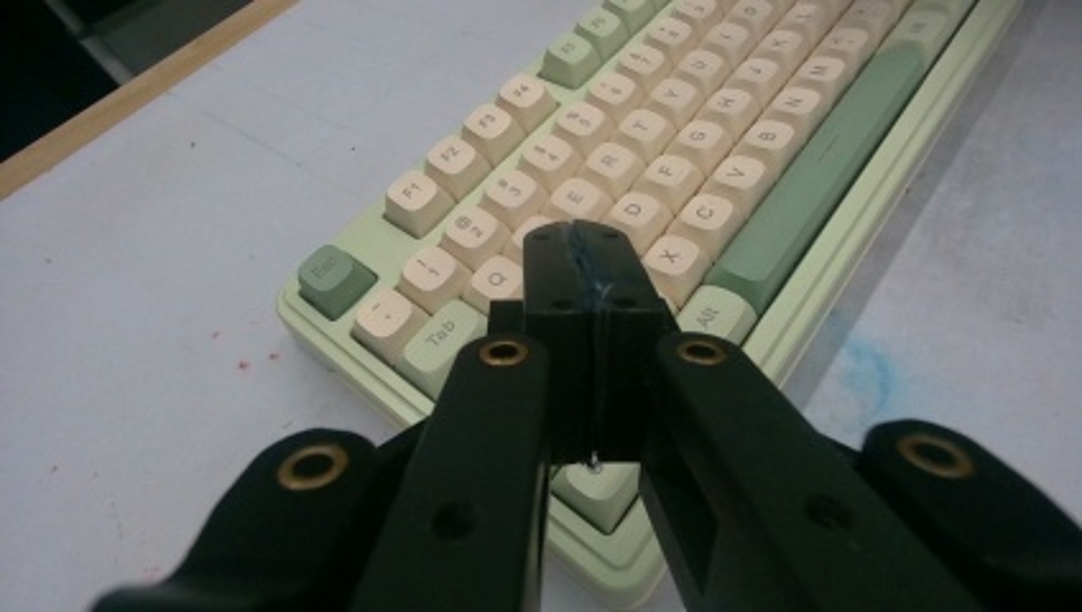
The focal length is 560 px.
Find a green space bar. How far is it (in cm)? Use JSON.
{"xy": [761, 258], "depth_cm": 15.2}
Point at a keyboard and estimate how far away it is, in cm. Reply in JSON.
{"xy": [715, 123], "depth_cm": 18.2}
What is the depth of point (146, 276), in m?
0.246
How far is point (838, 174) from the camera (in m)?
0.163
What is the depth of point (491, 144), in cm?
19.1
